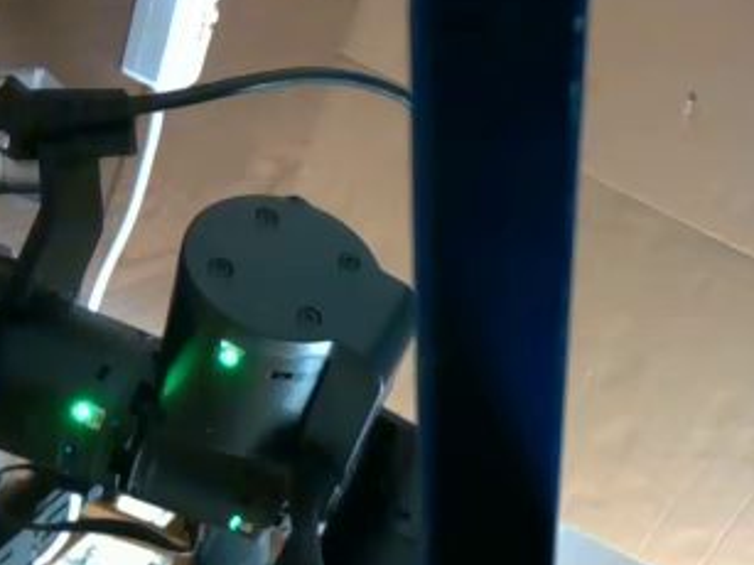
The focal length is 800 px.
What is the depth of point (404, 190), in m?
0.92
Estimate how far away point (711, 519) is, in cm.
100.4
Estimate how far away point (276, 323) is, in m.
0.21
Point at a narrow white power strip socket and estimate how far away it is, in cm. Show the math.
Position in the image: (151, 45)
Edges: (137, 2), (215, 22)
Size in pixels = √((215 − 137)² + (22 − 2)²) = 81 px
True size ≈ 4.8 cm
Distance = focal length × true size ÷ size in pixels = 800 × 4.8 ÷ 81 = 47.4 cm
